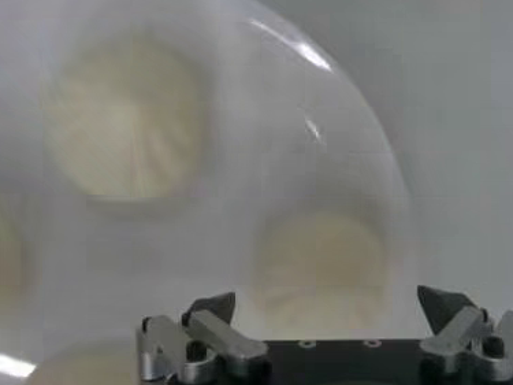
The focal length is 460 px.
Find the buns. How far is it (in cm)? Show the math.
Pixel: (129, 119)
Endpoints: (126, 39), (126, 202)
Apparent size = 202 - 39 = 163 px
Physical size: about 8.8 cm
Depth = focal length * physical size / apparent size = 460 * 8.8 / 163 = 24.8 cm
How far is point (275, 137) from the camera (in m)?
0.276
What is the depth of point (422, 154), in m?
0.322
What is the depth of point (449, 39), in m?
0.334
